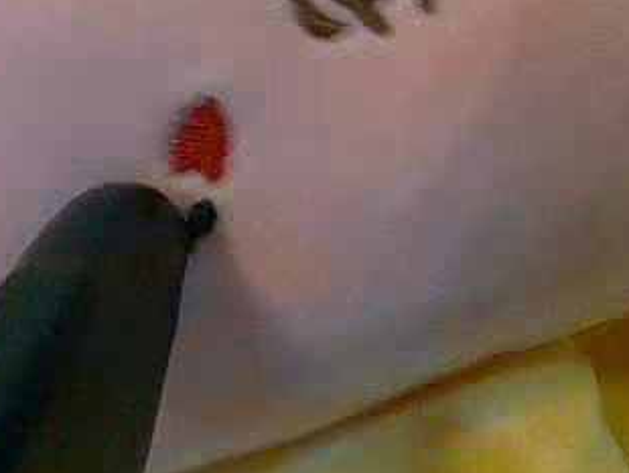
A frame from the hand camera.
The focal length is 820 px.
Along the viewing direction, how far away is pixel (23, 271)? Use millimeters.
Approximately 79 millimeters
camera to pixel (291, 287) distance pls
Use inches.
Approximately 4.2 inches
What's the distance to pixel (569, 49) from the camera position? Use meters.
Approximately 0.101 meters
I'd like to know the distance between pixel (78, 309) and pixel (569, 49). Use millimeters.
Approximately 66 millimeters
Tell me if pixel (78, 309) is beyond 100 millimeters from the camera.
No
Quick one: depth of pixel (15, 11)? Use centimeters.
Approximately 9.6 centimeters
